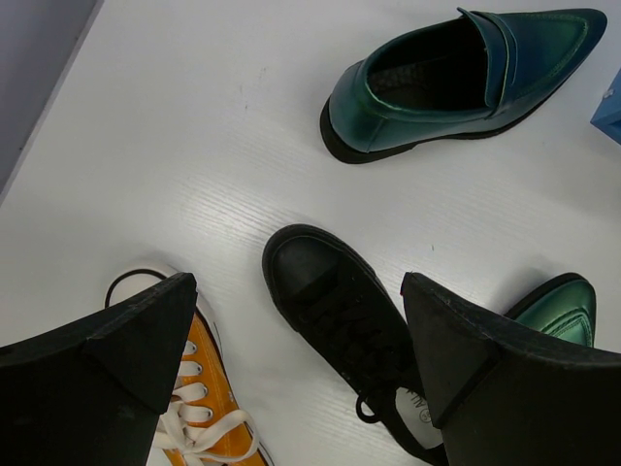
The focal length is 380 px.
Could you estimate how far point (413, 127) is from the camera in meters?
0.307

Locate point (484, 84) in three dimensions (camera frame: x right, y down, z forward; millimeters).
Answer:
(140, -125, 308)

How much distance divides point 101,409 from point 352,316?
244 mm

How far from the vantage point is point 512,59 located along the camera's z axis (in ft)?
1.037

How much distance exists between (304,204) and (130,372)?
28.1cm

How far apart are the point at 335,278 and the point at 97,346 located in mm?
245

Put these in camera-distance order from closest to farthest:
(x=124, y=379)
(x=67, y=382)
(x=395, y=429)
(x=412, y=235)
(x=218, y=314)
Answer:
(x=67, y=382), (x=124, y=379), (x=395, y=429), (x=218, y=314), (x=412, y=235)

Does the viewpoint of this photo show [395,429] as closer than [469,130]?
Yes

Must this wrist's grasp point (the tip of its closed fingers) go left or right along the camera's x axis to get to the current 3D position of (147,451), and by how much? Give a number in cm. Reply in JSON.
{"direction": "left", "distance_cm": 4.2}

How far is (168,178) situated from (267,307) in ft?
0.498

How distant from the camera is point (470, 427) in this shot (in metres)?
0.087

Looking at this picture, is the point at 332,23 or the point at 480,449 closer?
the point at 480,449

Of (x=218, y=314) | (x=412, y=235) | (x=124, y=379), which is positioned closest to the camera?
(x=124, y=379)

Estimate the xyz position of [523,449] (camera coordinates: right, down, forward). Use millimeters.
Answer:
(39, 39, 70)

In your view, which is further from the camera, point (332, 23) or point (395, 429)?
point (332, 23)

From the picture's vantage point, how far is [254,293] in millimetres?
356

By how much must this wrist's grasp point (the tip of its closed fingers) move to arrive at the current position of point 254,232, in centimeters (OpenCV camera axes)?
(-4.9, -2.2, 21.0)

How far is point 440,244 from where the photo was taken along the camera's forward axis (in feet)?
1.250

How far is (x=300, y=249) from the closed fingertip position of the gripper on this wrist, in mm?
170

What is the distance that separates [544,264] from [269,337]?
0.294 m

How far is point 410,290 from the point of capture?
138 mm

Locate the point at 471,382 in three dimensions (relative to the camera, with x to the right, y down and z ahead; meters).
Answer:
(0.036, 0.033, 0.086)

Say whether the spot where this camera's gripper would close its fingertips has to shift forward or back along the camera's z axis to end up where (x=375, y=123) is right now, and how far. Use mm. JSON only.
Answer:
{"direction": "forward", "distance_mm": 145}

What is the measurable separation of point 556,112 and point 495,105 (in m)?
0.136

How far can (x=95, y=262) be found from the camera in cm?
34.1

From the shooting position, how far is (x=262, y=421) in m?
0.350

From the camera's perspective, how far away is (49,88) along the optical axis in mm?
361
